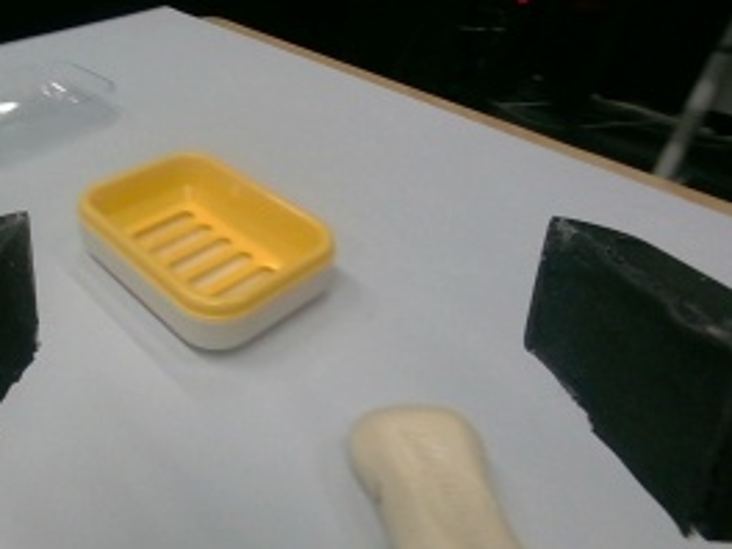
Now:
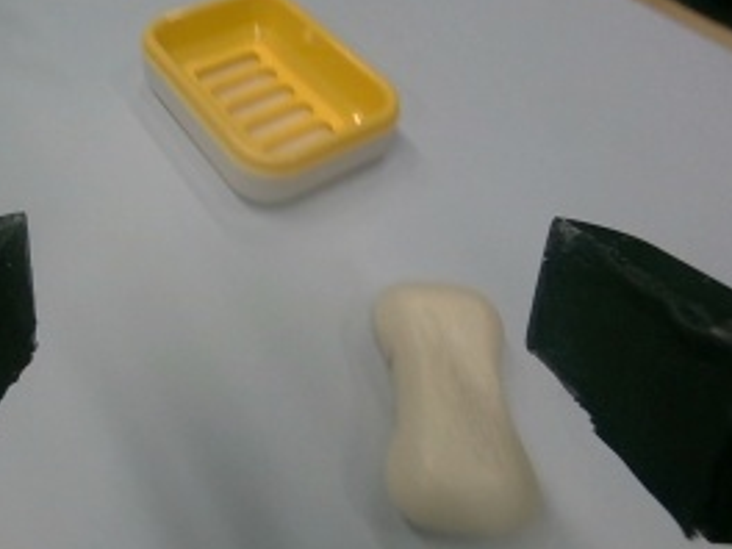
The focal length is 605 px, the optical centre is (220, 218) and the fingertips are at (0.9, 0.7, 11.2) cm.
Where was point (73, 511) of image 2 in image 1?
out of view
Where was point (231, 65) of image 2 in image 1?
[167, 223]
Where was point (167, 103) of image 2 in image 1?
[107, 265]
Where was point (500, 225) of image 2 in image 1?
[455, 343]
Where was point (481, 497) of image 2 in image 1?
out of view
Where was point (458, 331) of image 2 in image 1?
[440, 449]
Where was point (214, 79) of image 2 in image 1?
[152, 237]
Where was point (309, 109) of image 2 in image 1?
[248, 256]
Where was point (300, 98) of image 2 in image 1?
[238, 247]
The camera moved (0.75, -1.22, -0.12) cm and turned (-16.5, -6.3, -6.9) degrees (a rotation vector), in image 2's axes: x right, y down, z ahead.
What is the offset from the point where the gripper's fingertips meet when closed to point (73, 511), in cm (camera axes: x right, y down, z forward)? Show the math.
In image 1: out of view, so can't triangulate
Depth ≈ 21.3 cm
Right of the camera = (x − centre x) × depth ÷ focal length = (73 − 220) × 21.3 ÷ 605 = -5.2 cm
Down from the camera = (y − centre y) × depth ÷ focal length = (511 − 218) × 21.3 ÷ 605 = 10.3 cm
From the fingertips = (right, down, depth) − fingertips = (-5.2, 10.3, 21.3) − (0.9, 0.7, 11.2) = (-6.1, 9.6, 10.1) cm
Would the fingertips close on that exact spot? no
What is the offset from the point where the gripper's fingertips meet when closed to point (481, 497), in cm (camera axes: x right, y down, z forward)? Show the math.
In image 1: out of view, so can't triangulate
Depth ≈ 19.1 cm
Right of the camera = (x − centre x) × depth ÷ focal length = (481 − 220) × 19.1 ÷ 605 = 8.2 cm
Down from the camera = (y − centre y) × depth ÷ focal length = (497 − 218) × 19.1 ÷ 605 = 8.8 cm
From the fingertips = (right, down, depth) − fingertips = (8.2, 8.8, 19.1) − (0.9, 0.7, 11.2) = (7.3, 8.1, 7.9) cm
Would the fingertips close on that exact spot? no
